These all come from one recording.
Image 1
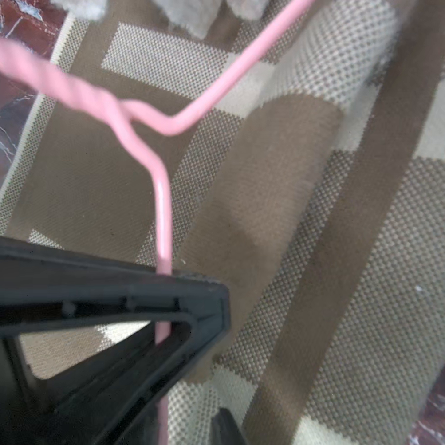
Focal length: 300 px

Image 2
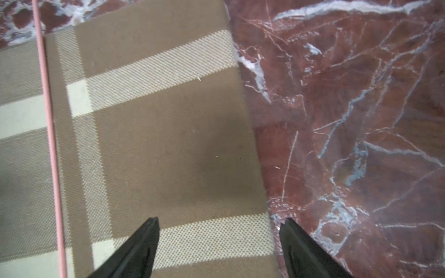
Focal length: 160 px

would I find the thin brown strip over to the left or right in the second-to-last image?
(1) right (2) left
1

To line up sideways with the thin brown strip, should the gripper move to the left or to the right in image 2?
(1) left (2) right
1

